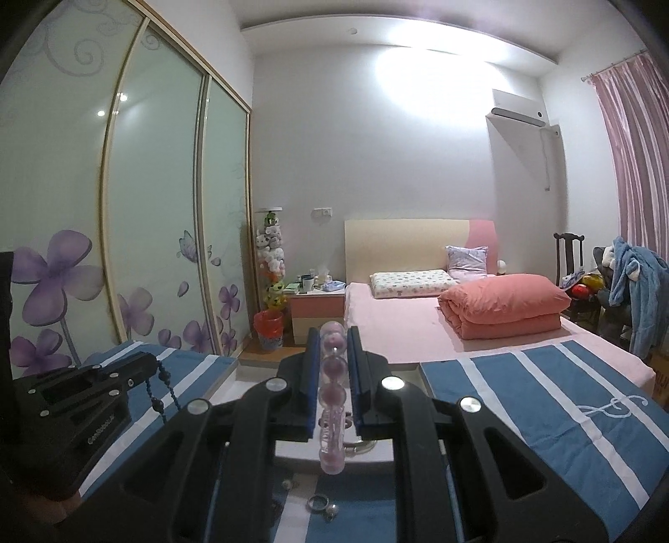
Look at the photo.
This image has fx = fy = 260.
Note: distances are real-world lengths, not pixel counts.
### Give an estimate of the distance between the spot at pixel [213, 237] and the spot at pixel [173, 331].
0.73 meters.

### Guess how far the spot at pixel [496, 282] is from the lens.
1.19 meters.

### how far away is the spot at pixel [480, 201] from the camera in this shot
2.14 meters.

### For this image, determine the depth of the spot at pixel [155, 216].
1.08 meters.

### depth from camera for the spot at pixel [228, 70]
1.54 meters.

### Give the depth of the spot at pixel [261, 210] relative to the camera.
2.22 meters.

